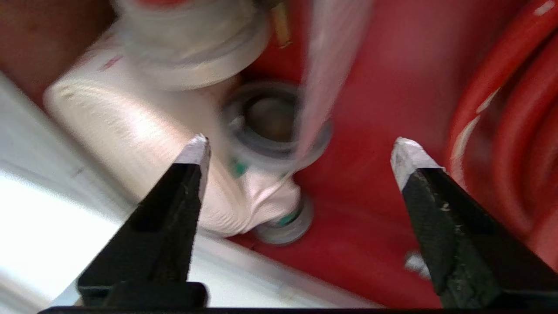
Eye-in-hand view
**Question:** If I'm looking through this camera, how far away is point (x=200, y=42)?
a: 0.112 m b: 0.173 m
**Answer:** b

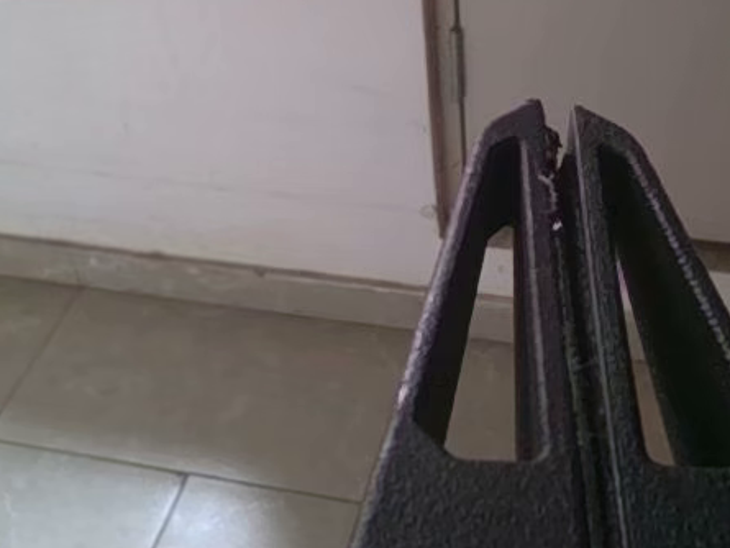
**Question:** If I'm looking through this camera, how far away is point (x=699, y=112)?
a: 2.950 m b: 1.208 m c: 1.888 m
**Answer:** b

